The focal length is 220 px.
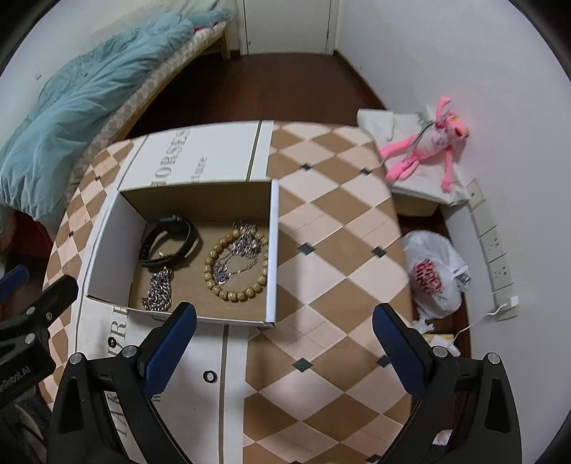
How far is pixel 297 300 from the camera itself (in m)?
0.214

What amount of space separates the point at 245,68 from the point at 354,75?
2.967 feet

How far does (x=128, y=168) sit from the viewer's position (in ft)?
0.980

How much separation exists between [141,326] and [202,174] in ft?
0.701

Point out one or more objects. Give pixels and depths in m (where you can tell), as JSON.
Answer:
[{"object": "silver necklace", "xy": [243, 245]}, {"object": "silver chain bracelet", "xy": [158, 289]}, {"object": "wooden bead bracelet", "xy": [246, 293]}, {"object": "black watch", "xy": [172, 243], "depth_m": 0.238}, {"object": "open cardboard box", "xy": [273, 250], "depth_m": 0.159}, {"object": "checkered table", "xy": [339, 250], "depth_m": 0.236}]

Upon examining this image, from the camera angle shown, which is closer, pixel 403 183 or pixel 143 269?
pixel 143 269

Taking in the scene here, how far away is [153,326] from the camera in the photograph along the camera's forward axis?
198mm

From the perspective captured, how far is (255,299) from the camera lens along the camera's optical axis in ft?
0.695

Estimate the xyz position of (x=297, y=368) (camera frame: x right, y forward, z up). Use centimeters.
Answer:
(1.3, 18.5, -11.9)

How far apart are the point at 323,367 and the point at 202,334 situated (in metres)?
0.124

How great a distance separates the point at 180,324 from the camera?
0.089 meters

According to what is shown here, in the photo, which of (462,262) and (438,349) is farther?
(462,262)

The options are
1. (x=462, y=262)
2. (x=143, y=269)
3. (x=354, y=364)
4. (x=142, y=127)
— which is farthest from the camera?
(x=142, y=127)

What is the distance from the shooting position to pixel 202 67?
149.2cm

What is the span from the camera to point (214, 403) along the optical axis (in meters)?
0.167

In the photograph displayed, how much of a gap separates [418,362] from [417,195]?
2.233 ft

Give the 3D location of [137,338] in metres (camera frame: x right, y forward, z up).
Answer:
(-0.163, 0.190, -0.107)

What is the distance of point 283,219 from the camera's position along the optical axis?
0.252m
